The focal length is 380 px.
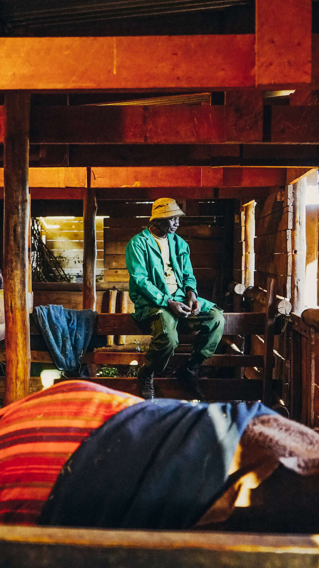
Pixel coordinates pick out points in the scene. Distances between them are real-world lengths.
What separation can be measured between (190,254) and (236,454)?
828cm

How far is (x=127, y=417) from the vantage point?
1.17 m

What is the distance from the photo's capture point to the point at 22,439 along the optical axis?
1.20 metres

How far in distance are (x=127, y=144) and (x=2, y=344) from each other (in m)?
2.93

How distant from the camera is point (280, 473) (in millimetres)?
1049

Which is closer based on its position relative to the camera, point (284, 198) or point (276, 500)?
point (276, 500)

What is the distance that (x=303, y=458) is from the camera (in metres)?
1.03

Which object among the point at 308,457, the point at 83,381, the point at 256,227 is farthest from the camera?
the point at 256,227

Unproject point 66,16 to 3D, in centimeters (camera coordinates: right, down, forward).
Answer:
(-110, -315, 452)

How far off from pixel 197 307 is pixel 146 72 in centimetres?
247

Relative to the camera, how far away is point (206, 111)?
3.27 metres

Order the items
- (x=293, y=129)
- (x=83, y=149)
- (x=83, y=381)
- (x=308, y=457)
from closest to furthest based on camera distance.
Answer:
1. (x=308, y=457)
2. (x=83, y=381)
3. (x=293, y=129)
4. (x=83, y=149)

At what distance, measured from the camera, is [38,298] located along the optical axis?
898 centimetres

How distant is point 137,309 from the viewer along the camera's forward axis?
4414 mm

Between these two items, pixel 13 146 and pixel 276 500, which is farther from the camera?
pixel 13 146

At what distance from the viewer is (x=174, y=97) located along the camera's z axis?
5.55m

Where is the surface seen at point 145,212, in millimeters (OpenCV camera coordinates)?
(-337, -1739, 9289)

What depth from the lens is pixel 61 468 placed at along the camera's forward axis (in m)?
1.08

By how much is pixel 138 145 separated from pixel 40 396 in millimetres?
3513

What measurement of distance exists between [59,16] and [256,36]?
3304 mm

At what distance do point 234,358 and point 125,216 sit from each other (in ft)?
17.8

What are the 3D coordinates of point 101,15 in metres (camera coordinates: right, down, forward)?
(-0.69, -3.19, 4.55)

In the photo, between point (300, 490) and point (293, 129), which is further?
point (293, 129)
